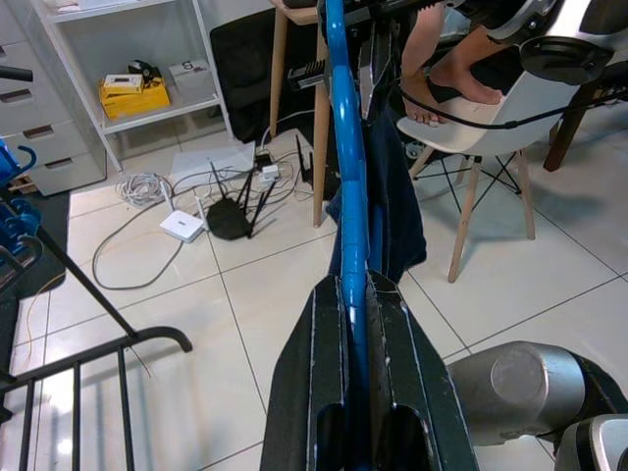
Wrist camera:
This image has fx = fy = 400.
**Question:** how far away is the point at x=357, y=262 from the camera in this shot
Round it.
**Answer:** Approx. 10 cm

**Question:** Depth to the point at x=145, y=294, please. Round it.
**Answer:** Approx. 125 cm

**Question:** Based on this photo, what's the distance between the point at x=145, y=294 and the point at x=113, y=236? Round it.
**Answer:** Approx. 32 cm

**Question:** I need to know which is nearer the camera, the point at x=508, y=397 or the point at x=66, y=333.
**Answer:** The point at x=508, y=397

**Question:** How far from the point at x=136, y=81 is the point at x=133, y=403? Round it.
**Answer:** Approx. 119 cm

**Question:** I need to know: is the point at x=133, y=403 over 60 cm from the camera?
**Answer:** Yes

